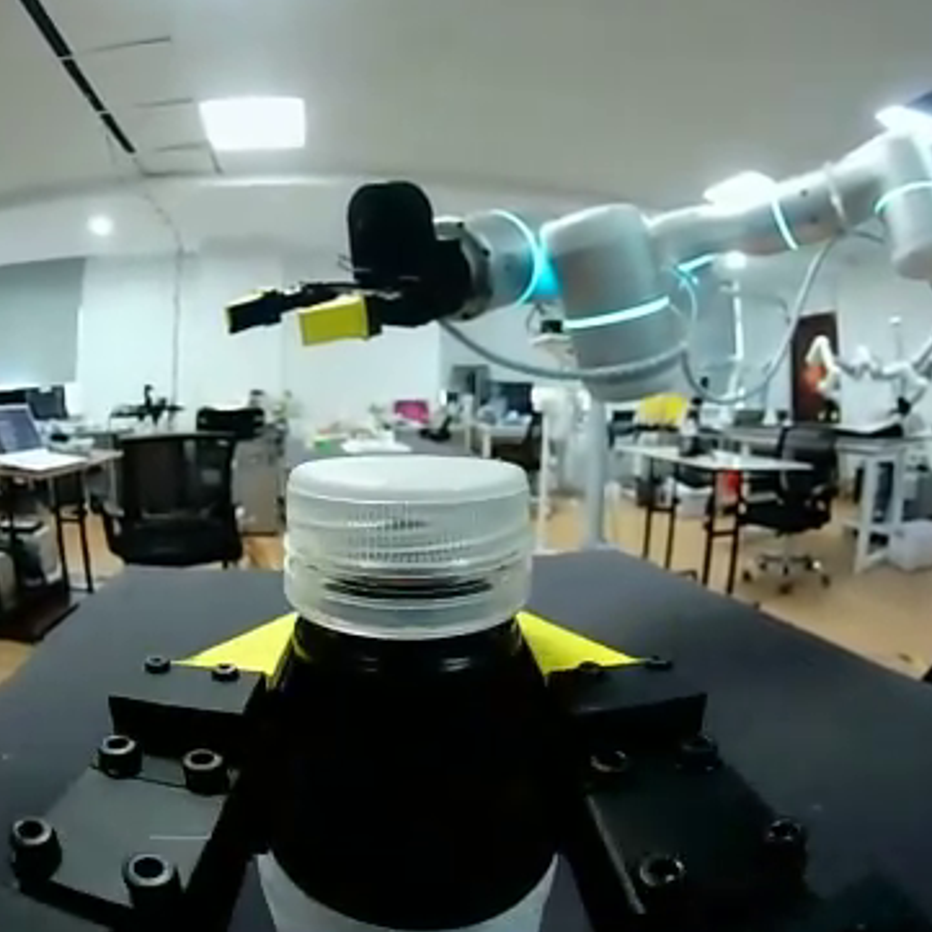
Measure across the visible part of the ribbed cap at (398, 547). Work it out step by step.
True size ≈ 4.6 cm
Opposite edges: (285, 547), (533, 547)
Apparent size = 533 − 285 = 248 px
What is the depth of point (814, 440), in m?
2.577
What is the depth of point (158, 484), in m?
1.704
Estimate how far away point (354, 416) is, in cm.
381.9
